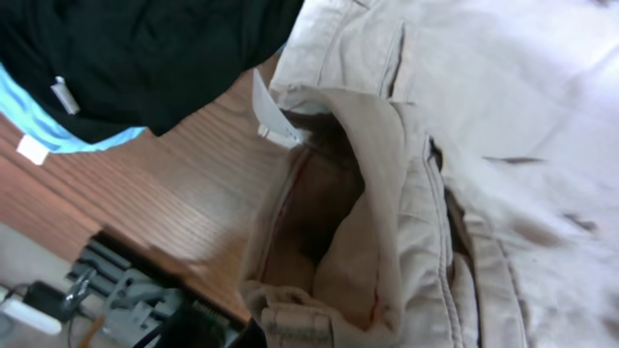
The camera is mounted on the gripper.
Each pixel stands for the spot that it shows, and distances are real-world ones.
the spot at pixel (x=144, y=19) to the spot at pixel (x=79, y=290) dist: 0.286 m
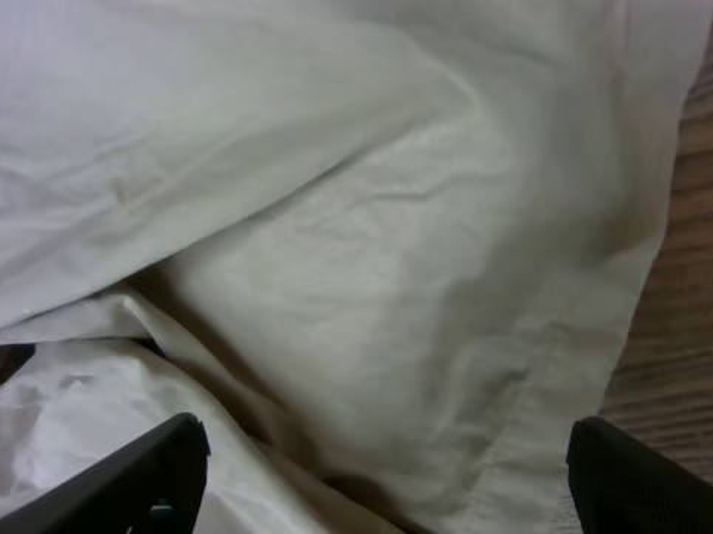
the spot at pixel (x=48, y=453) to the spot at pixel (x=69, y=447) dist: 0.018 m
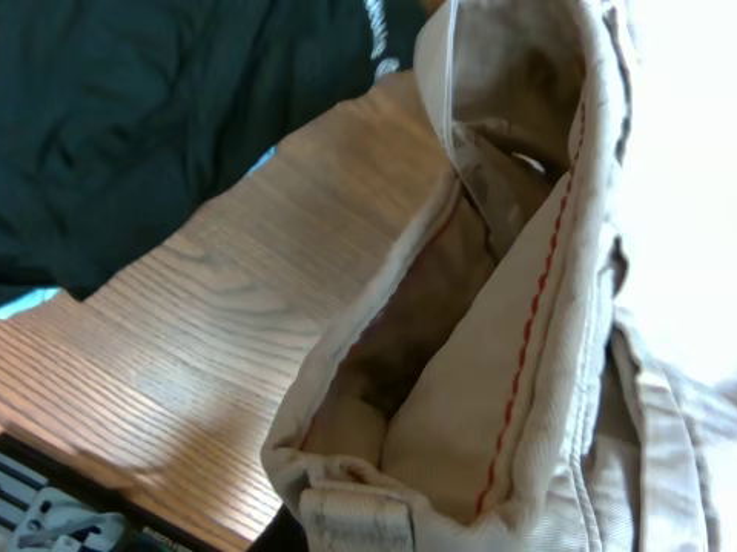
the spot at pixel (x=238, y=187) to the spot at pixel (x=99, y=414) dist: 0.206 m
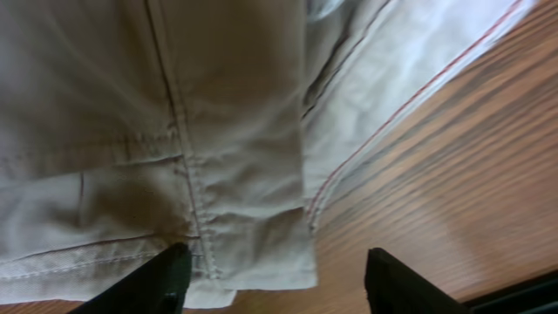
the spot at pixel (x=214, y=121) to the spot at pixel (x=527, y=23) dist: 0.120 m
